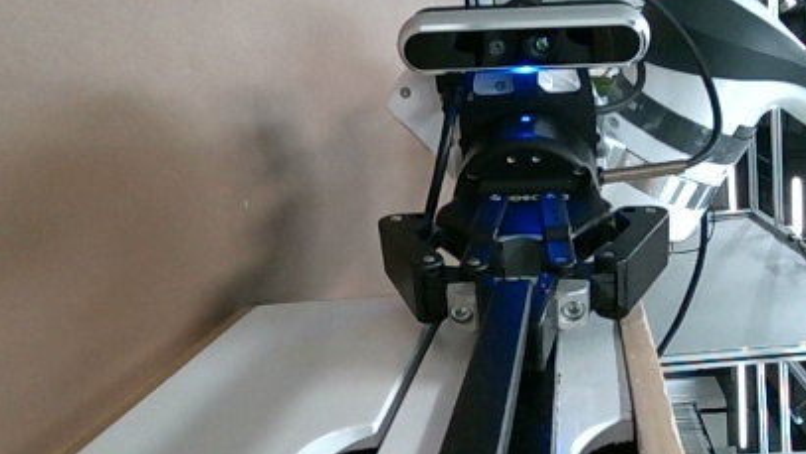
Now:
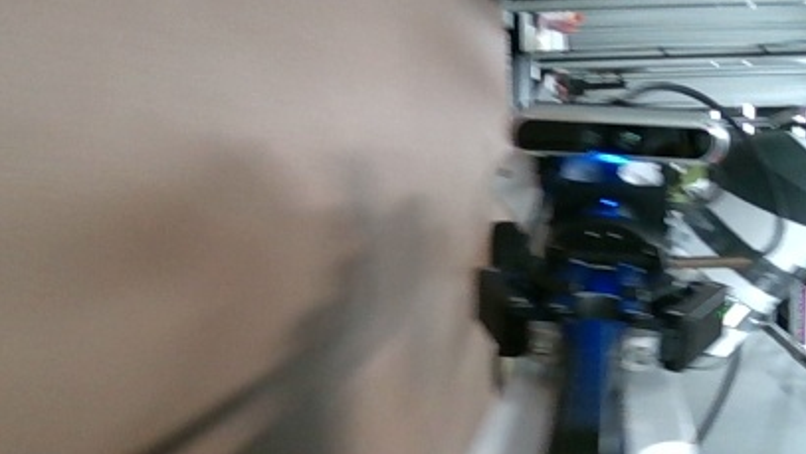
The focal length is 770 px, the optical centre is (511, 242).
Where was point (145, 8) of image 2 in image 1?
out of view
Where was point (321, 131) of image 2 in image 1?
out of view
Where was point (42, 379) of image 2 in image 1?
out of view
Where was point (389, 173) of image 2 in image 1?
out of view
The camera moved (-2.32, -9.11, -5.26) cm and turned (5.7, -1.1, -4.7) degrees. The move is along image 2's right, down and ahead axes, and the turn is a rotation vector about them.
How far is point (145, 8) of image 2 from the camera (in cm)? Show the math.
Match in image 1: out of view, so can't triangulate
Depth ≈ 28.9 cm
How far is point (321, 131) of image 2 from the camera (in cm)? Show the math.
Match in image 1: out of view, so can't triangulate
Depth ≈ 47.3 cm
